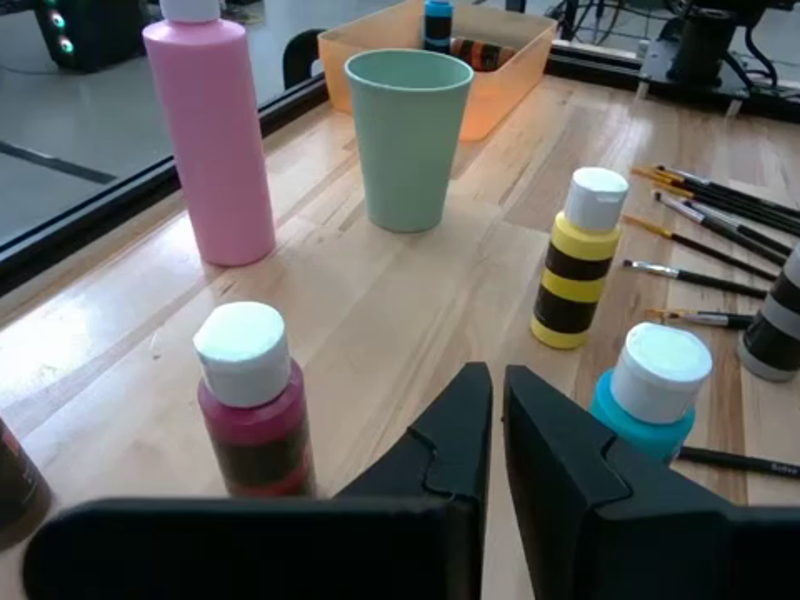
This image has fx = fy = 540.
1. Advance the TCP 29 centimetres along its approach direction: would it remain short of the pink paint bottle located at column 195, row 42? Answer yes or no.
no
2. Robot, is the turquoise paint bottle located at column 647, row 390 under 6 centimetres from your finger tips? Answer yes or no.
no
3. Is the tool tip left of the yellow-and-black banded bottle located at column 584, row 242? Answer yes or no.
yes
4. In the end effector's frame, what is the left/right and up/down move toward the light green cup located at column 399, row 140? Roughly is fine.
The sideways and vertical offset from the gripper's axis to the light green cup located at column 399, row 140 is 4 centimetres left and 4 centimetres up.
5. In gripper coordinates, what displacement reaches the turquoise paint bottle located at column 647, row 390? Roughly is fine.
In the gripper's frame, the offset from the fingertips to the turquoise paint bottle located at column 647, row 390 is 5 centimetres right, 3 centimetres down and 6 centimetres forward.
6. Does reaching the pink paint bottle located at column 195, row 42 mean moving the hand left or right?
To center on the pink paint bottle located at column 195, row 42, the arm must translate left.
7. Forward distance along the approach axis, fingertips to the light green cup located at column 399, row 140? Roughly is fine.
To be level with the light green cup located at column 399, row 140, the gripper must still advance 26 centimetres.
